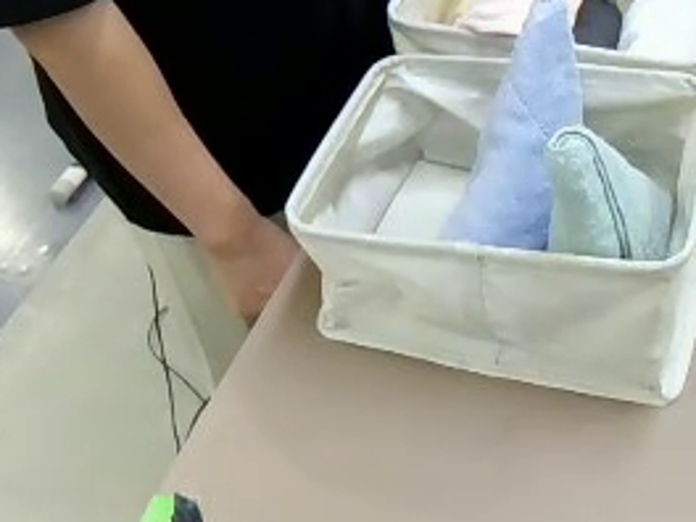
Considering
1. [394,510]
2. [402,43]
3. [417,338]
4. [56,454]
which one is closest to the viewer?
[394,510]

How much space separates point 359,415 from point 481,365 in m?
0.094

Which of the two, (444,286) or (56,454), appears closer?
(444,286)

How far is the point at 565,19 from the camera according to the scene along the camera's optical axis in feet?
2.170

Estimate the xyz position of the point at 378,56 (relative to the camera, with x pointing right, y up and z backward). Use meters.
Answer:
(0.028, 0.199, -0.915)

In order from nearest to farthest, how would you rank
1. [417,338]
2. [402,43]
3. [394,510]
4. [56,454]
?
[394,510] → [417,338] → [402,43] → [56,454]

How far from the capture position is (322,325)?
2.386 feet

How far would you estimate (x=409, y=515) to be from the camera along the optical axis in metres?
0.619

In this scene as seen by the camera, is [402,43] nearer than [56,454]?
Yes

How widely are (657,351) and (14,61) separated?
8.625 feet

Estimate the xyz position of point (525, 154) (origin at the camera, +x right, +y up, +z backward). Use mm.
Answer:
(124, 75, -657)

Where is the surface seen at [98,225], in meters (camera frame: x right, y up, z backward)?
(-0.596, 0.084, -2.231)

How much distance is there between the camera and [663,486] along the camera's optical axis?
60.3 centimetres

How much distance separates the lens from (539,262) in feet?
1.915

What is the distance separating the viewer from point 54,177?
2.382 m

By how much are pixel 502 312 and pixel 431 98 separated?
0.228 m

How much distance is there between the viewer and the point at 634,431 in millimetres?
637

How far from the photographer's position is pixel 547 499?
61.2cm

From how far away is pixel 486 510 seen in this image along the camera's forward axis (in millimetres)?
613

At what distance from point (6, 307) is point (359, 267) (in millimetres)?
1626

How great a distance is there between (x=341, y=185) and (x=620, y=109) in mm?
229

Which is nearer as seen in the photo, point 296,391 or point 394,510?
point 394,510

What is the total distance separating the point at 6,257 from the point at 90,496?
2.456 feet
